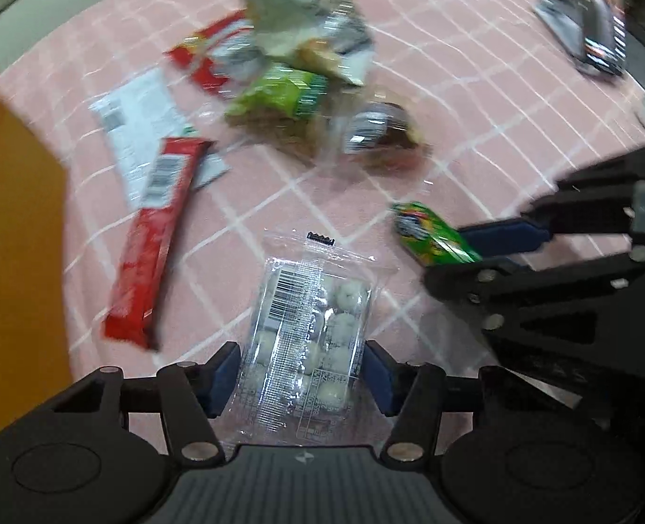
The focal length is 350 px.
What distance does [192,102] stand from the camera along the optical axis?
0.21 metres

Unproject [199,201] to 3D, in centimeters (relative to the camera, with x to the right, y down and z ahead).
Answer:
(-6.8, -3.4, 18.3)

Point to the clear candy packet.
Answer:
(309,342)

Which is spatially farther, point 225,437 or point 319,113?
point 319,113

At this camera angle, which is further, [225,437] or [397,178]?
[397,178]

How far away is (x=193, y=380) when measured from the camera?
0.322 ft

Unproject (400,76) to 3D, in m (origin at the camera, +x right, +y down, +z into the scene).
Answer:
(0.053, -0.124, 0.208)

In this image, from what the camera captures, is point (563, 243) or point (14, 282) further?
point (563, 243)

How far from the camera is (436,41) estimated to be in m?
0.23

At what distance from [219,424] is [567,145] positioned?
0.28m

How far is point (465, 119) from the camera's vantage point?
0.20 m

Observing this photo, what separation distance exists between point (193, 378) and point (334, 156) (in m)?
0.14

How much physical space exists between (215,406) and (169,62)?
0.25 meters

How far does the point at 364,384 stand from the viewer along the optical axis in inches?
5.81

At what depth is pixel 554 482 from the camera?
4.2cm

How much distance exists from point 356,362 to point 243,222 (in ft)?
0.30

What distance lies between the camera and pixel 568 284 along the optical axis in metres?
0.08

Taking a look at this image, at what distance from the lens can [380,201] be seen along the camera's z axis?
182mm
